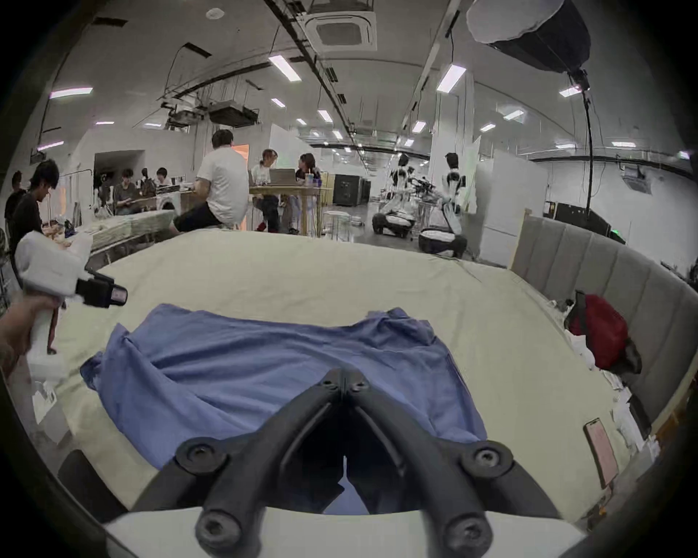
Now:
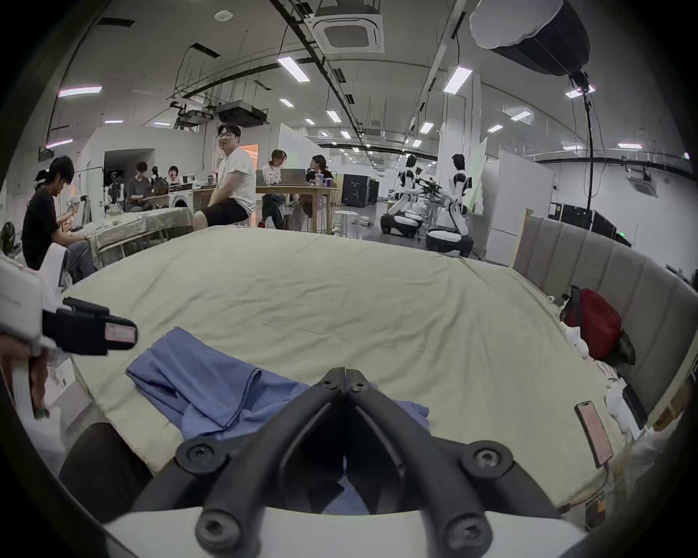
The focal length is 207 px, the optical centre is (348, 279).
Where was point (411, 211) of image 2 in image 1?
[403, 211]
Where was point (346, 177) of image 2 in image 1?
[337, 177]
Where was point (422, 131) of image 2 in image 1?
[414, 130]
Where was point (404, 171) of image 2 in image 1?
[396, 170]
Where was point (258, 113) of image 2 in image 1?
[249, 113]
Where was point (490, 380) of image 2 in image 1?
[498, 402]
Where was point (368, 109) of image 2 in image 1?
[360, 108]
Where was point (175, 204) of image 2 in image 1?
[162, 206]
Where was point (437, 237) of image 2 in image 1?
[430, 237]
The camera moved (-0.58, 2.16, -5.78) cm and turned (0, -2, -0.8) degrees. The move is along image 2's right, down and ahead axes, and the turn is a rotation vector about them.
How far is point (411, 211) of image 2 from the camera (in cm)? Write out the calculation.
Match in image 1: (403, 211)
Lens distortion: small
With the camera's turn undone = (403, 211) rotated by (0, 2, 0.8) degrees = (412, 211)
Disparity in x = 412 - 411 = 1 px, too small to triangulate
Estimated depth ≈ 388.0 cm
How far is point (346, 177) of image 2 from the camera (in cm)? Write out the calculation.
Match in image 1: (337, 177)
Lens distortion: too large to triangulate
Estimated depth ≈ 775.7 cm
